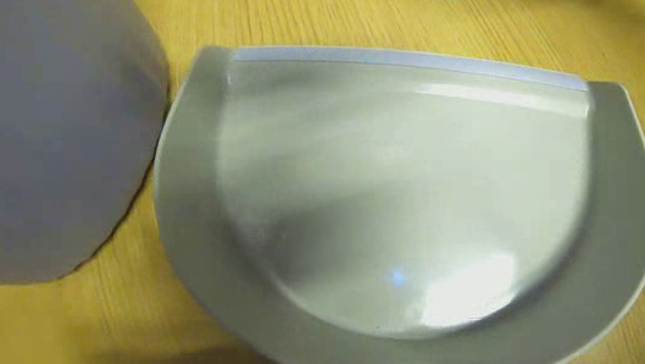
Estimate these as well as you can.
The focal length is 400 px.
> Taking 100 mm as the threshold, is the gray dustpan at (x=409, y=197) beyond it from the camera?
Yes
> Pixel (x=528, y=259) or pixel (x=267, y=144), which one's closer?
Pixel (x=528, y=259)
> How far is pixel (x=125, y=203) from me, looking through this camera, in mm? No need to be exact.
178 mm
> camera to pixel (x=453, y=231) distance pls
Measure in mm. No need to be exact.
145 mm
> Where along the depth axis is pixel (x=428, y=335), counting from the camera, in mm? No need to be exact.
132 mm
> How far would I have to move to get from pixel (x=453, y=231) to the gray dustpan at (x=409, y=197) in a straight line, in mm? No need to be exact.
24 mm
> Give me the depth of pixel (x=572, y=264). Measure in mm. No need to be exact.
128 mm
> Tell me the distance from the camera to pixel (x=304, y=268). Measure in mm. No need to be exact.
149 mm
